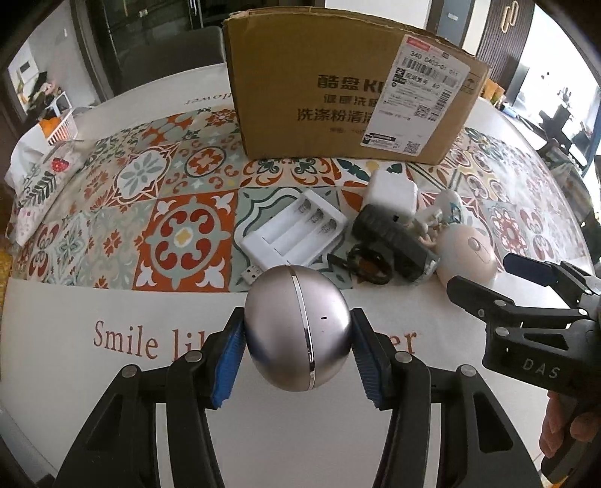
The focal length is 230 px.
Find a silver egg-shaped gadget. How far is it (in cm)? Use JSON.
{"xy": [297, 317], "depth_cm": 9.6}
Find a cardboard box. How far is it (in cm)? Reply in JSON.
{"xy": [310, 71], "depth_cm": 13.8}
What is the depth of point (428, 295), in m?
0.166
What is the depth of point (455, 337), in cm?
14.9
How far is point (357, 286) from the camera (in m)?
0.170
